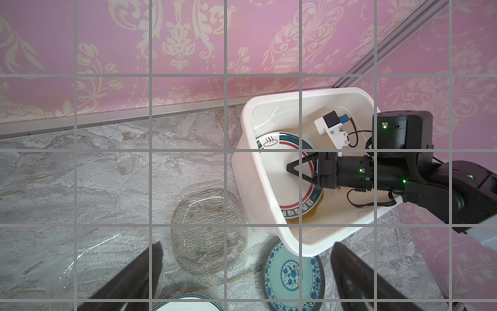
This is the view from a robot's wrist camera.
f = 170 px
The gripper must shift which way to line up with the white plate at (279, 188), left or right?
Right.

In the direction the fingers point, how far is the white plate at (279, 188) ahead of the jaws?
27 centimeters.

